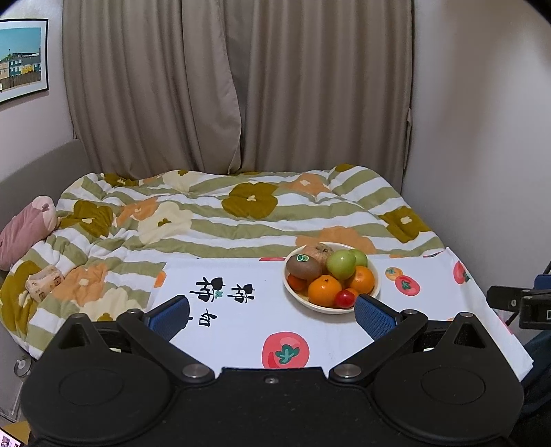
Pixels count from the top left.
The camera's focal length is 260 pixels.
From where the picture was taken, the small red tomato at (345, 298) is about 41.4 cm away.
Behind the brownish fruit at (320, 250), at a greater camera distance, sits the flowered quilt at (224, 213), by 62.2 cm.
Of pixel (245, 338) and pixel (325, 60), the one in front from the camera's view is pixel (245, 338).
